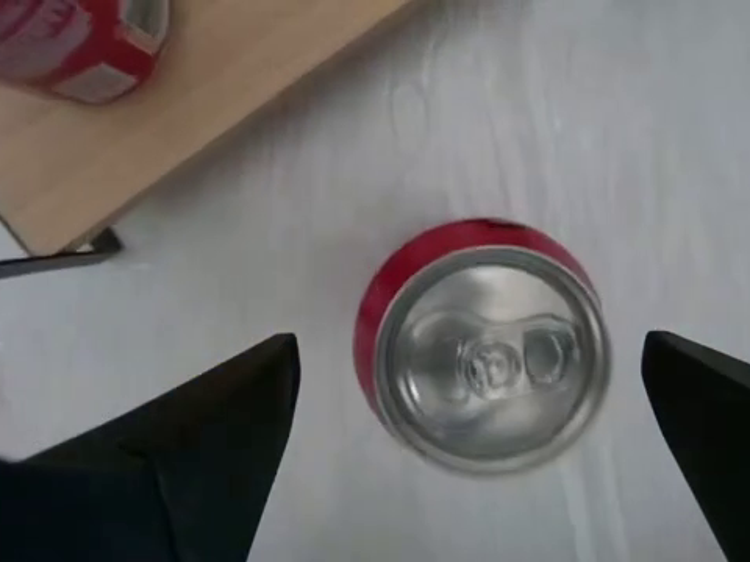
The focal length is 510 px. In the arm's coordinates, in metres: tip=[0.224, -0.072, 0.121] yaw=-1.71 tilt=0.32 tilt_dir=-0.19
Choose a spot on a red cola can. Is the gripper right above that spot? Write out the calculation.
Red cola can: at (483, 350)
Spot straight below the gripper: (470, 363)
Gap right in the picture ≈ 0.004 m
Gap up in the picture ≈ 0.004 m
Picture right, in the arm's axes = (cos(yaw), sin(yaw)) = (cos(-1.71), sin(-1.71)) = (-0.139, -0.990)
Picture up, in the arm's axes = (-sin(yaw), cos(yaw)) = (0.990, -0.139)
Move = gap right × picture right + gap up × picture up = 0.004 × (-0.139, -0.990) + 0.004 × (0.990, -0.139) = (0.003, -0.005) m
New position = tip + move = (0.224, -0.072) + (0.003, -0.005) = (0.227, -0.077) m
Distance to move = √(0.003² + (-0.005)²) = 0.006 m
Lined up (within 0.02 m)? 0.006 < 0.02, so yes
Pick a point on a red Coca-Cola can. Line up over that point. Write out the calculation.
Red Coca-Cola can: at (74, 49)
Spot straight below the gripper: (470, 363)
Gap right in the picture ≈ -0.100 m
Gap up in the picture ≈ 0.078 m
Picture right, in the arm's axes = (cos(yaw), sin(yaw)) = (cos(-1.71), sin(-1.71)) = (-0.139, -0.990)
Picture up, in the arm's axes = (-sin(yaw), cos(yaw)) = (0.990, -0.139)
Move = gap right × picture right + gap up × picture up = -0.100 × (-0.139, -0.990) + 0.078 × (0.990, -0.139) = (0.091, 0.088) m
New position = tip + move = (0.224, -0.072) + (0.091, 0.088) = (0.315, 0.016) m
Distance to move = √(0.091² + 0.088²) = 0.127 m
Lined up before moving (within 0.02 m)? 0.127 ≥ 0.02, so no
